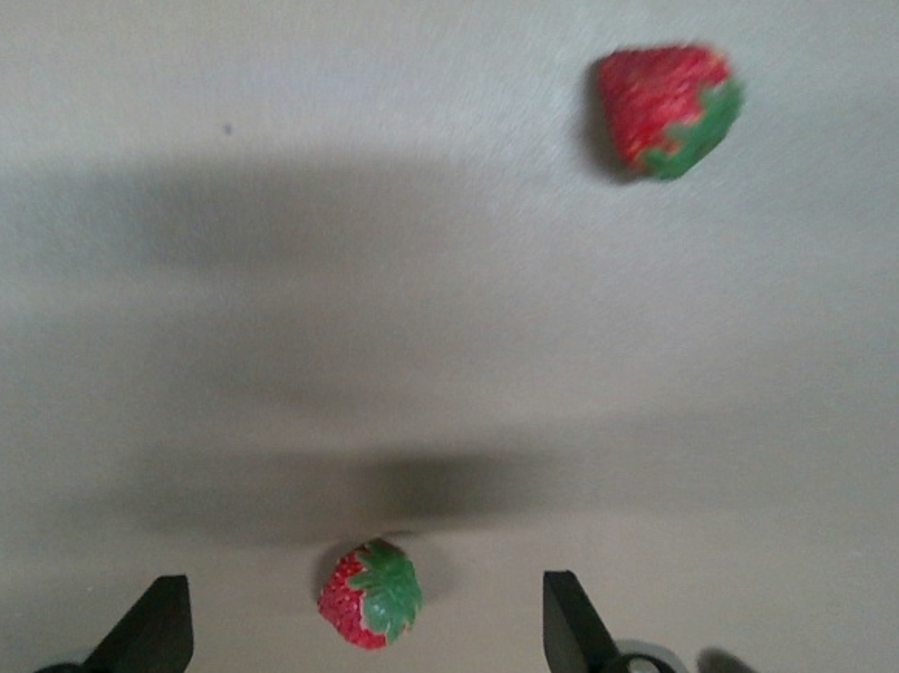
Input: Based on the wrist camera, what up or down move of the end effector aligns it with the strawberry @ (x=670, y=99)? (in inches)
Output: Target offset 4.9 inches up.
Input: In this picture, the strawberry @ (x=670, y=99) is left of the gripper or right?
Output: Right, as far as I can tell.
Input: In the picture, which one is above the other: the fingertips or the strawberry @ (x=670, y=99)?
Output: The strawberry @ (x=670, y=99) appears above the fingertips in the picture.
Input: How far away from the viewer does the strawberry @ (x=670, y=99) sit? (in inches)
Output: Looks like 5.6 inches.
